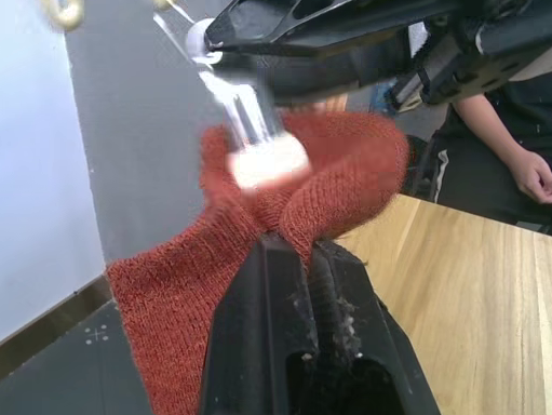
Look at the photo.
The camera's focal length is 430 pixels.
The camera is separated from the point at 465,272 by 42.3 centimeters.
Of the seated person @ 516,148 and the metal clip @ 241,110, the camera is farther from the seated person.
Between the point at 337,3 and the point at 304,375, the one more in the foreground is the point at 304,375.
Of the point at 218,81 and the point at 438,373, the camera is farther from the point at 438,373.
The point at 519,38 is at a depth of 11.5 centimeters.
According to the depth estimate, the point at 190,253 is 10.2 centimeters from the camera.
